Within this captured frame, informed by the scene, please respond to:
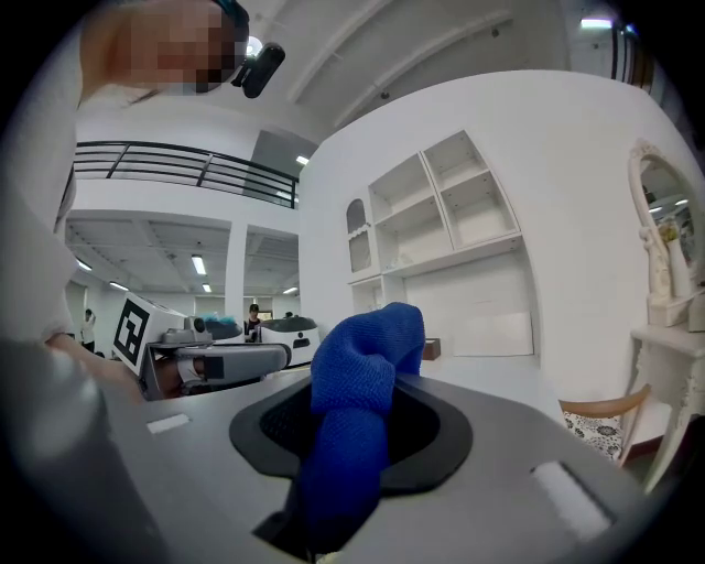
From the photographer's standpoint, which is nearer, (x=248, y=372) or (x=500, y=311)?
(x=248, y=372)

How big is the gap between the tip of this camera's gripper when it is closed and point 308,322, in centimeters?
153.0

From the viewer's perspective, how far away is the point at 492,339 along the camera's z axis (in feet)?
2.238

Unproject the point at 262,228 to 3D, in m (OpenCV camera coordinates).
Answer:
(-1.283, -0.811, 2.099)

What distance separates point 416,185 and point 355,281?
2.663ft

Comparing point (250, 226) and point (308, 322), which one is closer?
point (308, 322)

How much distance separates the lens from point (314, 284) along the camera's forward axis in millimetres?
1982

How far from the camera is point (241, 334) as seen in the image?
1097mm

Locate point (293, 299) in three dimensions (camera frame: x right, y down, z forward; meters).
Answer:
(-1.715, 0.366, 4.549)

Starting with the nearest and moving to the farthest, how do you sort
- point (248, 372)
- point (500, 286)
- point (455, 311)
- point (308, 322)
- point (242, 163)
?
point (248, 372), point (500, 286), point (455, 311), point (308, 322), point (242, 163)

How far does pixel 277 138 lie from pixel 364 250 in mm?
3979

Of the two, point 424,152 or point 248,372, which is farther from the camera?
point 424,152

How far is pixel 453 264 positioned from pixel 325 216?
5.072ft

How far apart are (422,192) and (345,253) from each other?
2.294 feet

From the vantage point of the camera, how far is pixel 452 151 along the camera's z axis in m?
0.731

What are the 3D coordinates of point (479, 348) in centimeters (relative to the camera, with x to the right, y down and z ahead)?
(65.9, 32.8, 72.2)

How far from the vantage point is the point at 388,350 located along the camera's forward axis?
0.295 ft

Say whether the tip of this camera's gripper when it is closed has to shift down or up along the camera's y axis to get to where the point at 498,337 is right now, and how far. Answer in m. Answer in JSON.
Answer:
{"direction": "down", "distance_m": 0.206}

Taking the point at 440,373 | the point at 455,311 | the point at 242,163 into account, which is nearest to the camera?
the point at 440,373

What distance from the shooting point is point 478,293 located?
0.773m

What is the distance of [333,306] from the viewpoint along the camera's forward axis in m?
1.687

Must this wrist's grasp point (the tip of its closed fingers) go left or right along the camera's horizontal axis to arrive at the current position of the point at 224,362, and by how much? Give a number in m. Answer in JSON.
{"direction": "left", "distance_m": 0.105}

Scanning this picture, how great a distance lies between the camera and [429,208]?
0.859 m

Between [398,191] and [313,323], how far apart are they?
4.509ft

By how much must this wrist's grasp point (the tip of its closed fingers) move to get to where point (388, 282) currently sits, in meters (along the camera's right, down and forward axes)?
(0.211, -0.075, 0.873)

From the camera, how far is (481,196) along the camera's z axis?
2.339 feet

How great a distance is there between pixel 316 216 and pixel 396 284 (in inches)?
60.90
